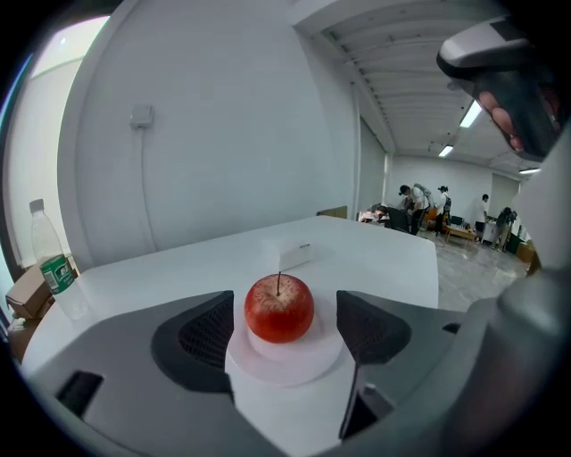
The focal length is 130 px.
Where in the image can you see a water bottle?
(53, 267)

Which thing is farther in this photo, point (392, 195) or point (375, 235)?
point (392, 195)

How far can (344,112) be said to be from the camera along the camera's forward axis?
3.707ft

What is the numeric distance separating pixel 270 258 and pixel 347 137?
1.601 m

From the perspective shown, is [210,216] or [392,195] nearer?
[210,216]

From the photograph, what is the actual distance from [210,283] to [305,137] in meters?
0.992

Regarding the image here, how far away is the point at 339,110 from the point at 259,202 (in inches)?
51.59

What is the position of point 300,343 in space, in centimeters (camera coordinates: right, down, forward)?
(1.6, 14.0, 13.3)

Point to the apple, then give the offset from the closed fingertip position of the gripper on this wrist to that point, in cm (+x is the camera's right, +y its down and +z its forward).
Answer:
(278, 308), offset (-1.5, 2.2, 0.5)

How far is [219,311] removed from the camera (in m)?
0.061

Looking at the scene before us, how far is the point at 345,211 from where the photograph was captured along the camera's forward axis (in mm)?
1489

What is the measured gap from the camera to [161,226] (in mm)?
412

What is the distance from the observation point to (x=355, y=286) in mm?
223

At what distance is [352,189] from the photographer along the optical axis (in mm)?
1578

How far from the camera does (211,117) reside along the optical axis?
429 mm

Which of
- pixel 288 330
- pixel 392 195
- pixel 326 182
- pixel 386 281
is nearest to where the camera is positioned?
pixel 288 330

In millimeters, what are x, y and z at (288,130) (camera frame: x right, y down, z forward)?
(11, -595, 718)

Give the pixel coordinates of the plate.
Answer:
[285, 361]

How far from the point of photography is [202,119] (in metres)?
0.408

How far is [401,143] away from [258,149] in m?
5.265
